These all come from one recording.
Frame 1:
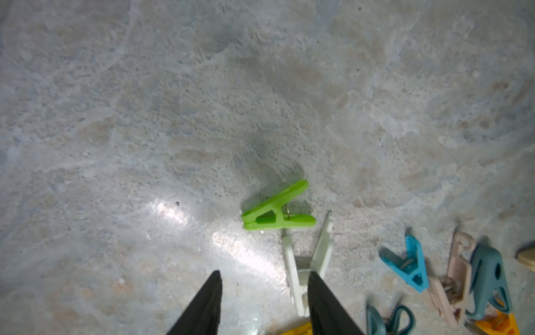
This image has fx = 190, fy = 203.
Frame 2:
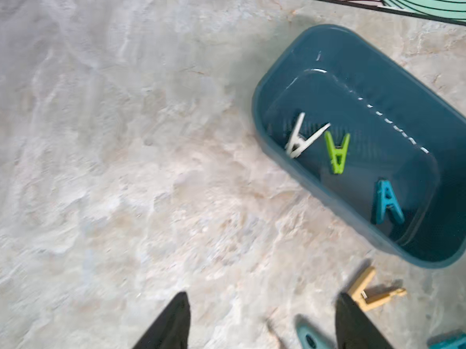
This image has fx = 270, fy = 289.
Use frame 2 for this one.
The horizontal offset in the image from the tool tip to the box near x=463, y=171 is 22.6 centimeters right.
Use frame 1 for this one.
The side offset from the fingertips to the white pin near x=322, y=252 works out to 4.1 centimeters right.
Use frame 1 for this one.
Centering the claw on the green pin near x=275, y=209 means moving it 0.7 centimeters right and 1.3 centimeters up.
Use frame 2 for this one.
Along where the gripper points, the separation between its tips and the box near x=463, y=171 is 19.3 centimeters.
